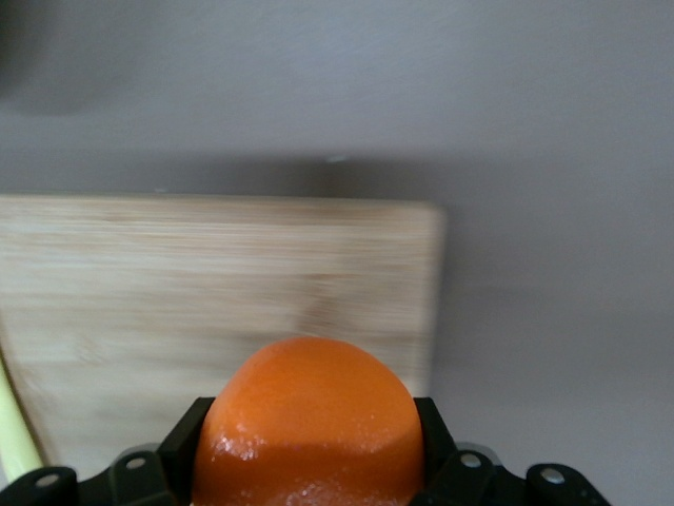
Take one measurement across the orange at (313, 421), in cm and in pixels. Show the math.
Real size ≈ 6.5 cm
Edge pixels: (204, 421), (419, 421)
Size in the image = 419 - 204 = 215 px
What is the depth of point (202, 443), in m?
0.121
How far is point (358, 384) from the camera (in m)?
0.122
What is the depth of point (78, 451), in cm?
23.3
